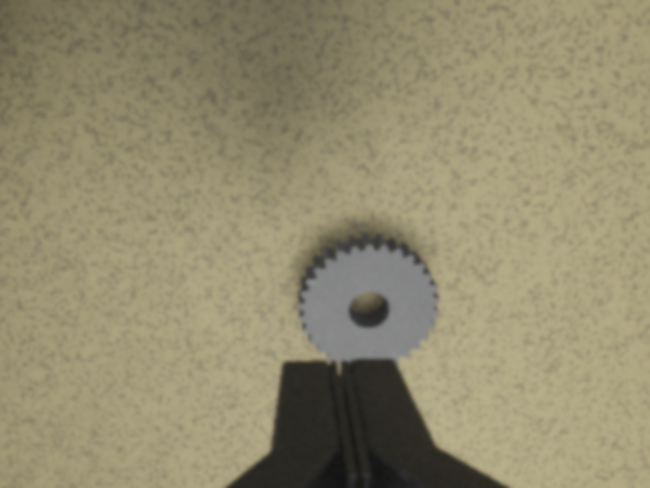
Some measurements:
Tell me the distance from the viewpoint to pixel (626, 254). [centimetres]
17.9 centimetres
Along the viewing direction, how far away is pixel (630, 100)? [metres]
0.162 metres
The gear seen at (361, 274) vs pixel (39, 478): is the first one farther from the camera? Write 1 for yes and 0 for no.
0
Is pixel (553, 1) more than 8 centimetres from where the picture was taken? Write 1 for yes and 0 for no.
1
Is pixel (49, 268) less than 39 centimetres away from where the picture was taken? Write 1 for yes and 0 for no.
1
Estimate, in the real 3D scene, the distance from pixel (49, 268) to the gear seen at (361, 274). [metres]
0.089 metres
